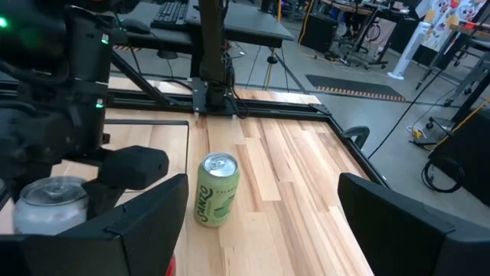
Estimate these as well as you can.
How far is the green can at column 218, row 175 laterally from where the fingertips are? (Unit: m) 0.047 to the left
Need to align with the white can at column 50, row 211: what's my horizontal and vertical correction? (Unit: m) 0.186 to the left; 0.083 down
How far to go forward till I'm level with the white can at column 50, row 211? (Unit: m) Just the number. 0.089
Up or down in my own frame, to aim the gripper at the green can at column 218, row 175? down
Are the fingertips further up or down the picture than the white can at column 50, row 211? up
